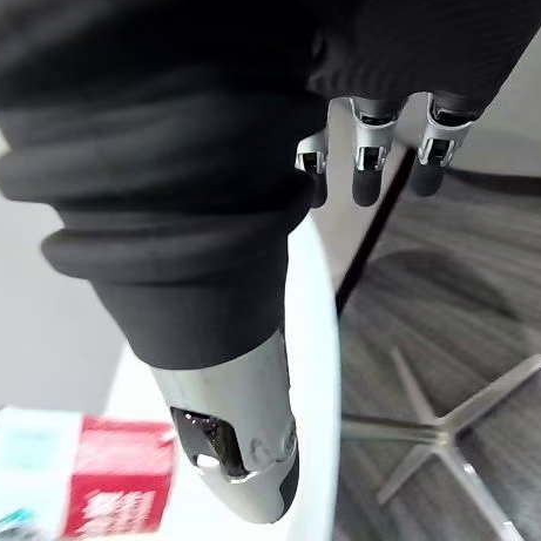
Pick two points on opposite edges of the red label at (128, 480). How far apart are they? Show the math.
Actual size ~ 4.9 cm
Endpoints: (74, 474), (169, 486)
Size in the image = sqrt((169 - 74)**2 + (486 - 474)**2) = 96 px
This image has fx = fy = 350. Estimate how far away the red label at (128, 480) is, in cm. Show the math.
Depth = focal length * actual size / size in the image = 350 * 4.9 / 96 = 17.9 cm
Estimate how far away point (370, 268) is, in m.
0.96
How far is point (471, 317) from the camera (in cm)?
70.5
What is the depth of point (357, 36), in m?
0.06
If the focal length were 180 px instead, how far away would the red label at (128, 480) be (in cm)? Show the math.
Depth = focal length * actual size / size in the image = 180 * 4.9 / 96 = 9.2 cm
